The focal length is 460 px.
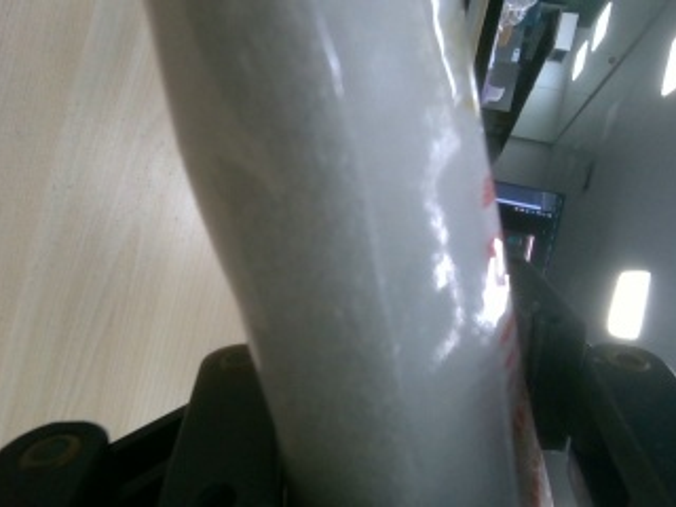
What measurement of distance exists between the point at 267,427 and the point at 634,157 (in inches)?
164.65

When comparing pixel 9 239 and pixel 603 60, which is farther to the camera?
pixel 603 60

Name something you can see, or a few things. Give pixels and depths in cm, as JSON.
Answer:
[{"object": "bag", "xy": [360, 231], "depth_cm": 5.3}]

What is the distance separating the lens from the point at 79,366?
10.12 inches

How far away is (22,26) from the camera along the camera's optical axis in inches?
7.19

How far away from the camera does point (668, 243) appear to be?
9.940 feet

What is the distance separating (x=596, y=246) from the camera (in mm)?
3715

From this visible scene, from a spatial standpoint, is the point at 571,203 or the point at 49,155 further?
the point at 571,203

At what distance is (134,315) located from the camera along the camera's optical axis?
0.295 meters

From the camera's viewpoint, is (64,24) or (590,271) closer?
(64,24)

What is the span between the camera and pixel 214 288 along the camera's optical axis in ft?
1.285

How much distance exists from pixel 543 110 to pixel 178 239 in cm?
408.0

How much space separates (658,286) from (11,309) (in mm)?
3711

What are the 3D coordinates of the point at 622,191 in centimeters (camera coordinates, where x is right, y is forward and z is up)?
(226.9, 353.1, 49.8)

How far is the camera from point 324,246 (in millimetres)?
54

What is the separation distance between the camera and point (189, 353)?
378 mm

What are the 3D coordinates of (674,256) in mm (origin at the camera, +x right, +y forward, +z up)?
(2280, 2968, -22)

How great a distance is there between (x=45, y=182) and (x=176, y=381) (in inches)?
8.20
